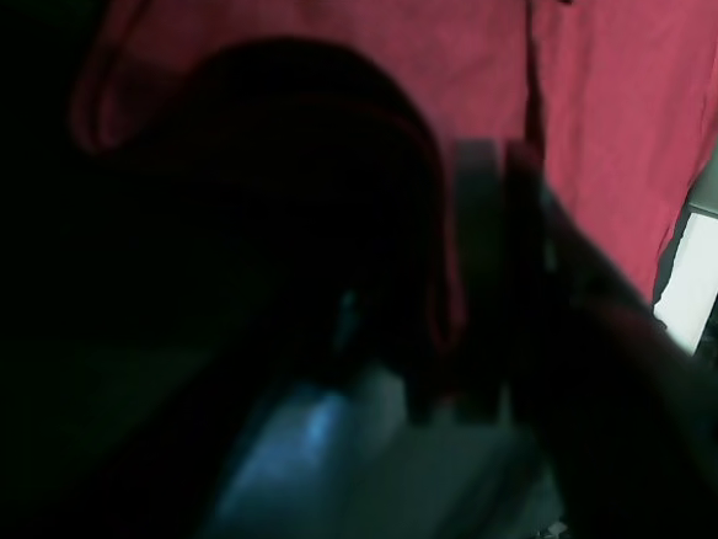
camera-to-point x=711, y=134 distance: 69 centimeters
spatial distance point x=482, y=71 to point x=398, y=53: 6 centimeters
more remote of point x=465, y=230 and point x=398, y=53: point x=398, y=53
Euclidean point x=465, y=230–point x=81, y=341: 8 centimeters
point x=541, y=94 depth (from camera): 29 centimeters
